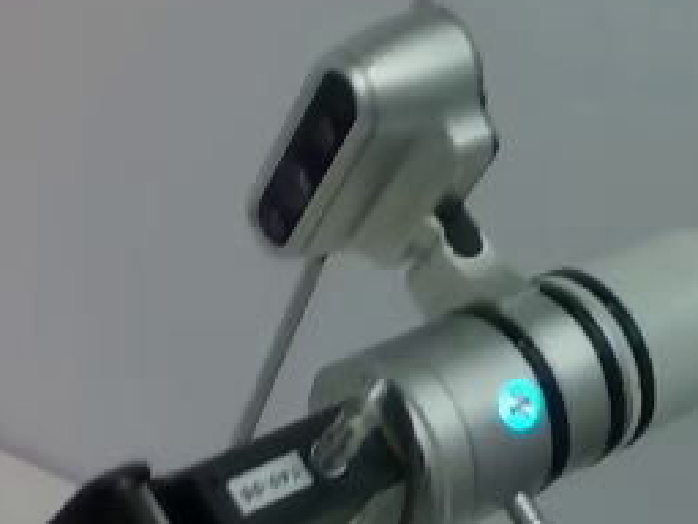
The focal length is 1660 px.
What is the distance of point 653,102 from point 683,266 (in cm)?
26.1

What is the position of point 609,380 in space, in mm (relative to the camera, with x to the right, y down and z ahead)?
(75, 34, 477)

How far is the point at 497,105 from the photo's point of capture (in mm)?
771

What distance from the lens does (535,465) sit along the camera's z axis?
0.467 metres

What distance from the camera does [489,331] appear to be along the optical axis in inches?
18.70

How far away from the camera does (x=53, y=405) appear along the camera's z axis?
83.2 cm

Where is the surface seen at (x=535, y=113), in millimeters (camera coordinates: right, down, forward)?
(86, -69, 768)

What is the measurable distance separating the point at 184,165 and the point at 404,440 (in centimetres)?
38.1

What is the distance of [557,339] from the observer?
0.474m

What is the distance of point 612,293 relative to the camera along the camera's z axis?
0.490m

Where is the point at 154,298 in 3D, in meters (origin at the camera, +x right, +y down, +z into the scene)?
(-0.094, 0.018, 0.816)

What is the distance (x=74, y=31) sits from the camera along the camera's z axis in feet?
2.670

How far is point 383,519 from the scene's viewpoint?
0.464 meters

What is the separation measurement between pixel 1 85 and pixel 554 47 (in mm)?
268

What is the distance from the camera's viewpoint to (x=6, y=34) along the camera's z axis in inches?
32.34
